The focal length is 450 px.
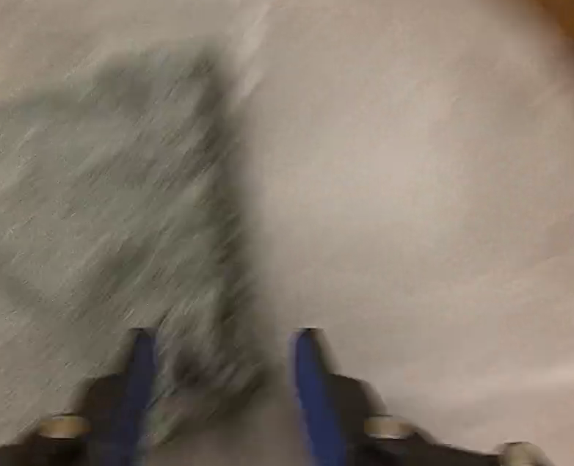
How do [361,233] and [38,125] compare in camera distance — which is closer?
[361,233]

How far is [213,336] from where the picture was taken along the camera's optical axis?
0.197 meters

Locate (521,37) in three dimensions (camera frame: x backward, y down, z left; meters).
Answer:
(-0.253, -0.126, -0.162)

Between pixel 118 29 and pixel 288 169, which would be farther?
pixel 118 29

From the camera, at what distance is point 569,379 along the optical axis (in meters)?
0.163

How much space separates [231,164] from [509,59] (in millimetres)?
186

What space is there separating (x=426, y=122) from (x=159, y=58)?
0.610 feet

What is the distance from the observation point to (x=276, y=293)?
0.665 feet

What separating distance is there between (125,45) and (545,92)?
296 millimetres

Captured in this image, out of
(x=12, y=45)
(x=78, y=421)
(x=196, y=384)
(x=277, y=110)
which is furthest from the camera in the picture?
(x=12, y=45)

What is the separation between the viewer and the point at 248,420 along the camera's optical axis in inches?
7.03

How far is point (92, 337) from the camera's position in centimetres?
20.5

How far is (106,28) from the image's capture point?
325 mm

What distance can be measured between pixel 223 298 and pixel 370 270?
6.8 cm

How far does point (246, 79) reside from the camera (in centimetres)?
26.8

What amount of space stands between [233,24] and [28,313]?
0.236 m

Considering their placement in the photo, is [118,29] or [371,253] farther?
[118,29]

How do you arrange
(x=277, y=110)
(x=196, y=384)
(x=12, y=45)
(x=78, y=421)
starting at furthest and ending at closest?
(x=12, y=45) → (x=277, y=110) → (x=196, y=384) → (x=78, y=421)

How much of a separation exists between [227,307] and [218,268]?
21mm

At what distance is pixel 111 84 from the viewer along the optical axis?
0.947 feet

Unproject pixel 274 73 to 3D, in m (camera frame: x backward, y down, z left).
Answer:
(-0.267, -0.098, 0.006)

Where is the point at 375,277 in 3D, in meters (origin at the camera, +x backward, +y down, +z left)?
(-0.199, 0.020, -0.040)

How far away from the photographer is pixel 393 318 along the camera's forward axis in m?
0.190
